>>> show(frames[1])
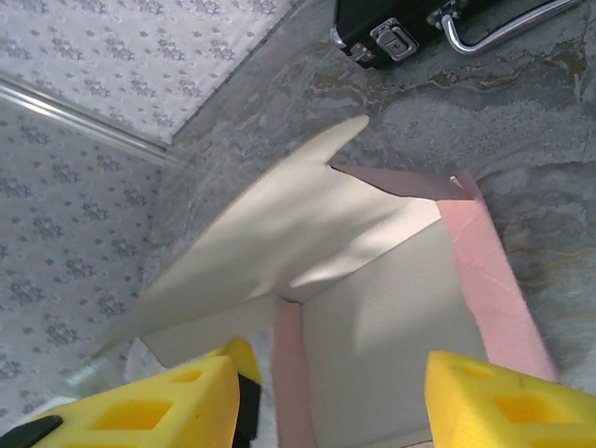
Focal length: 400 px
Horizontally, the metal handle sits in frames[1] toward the right.
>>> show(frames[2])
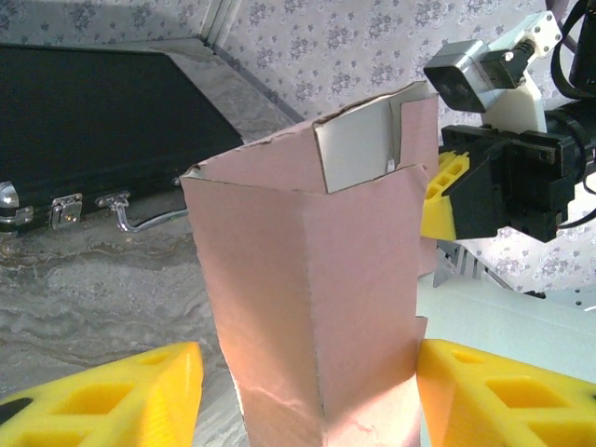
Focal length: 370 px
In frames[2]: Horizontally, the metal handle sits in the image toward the left.
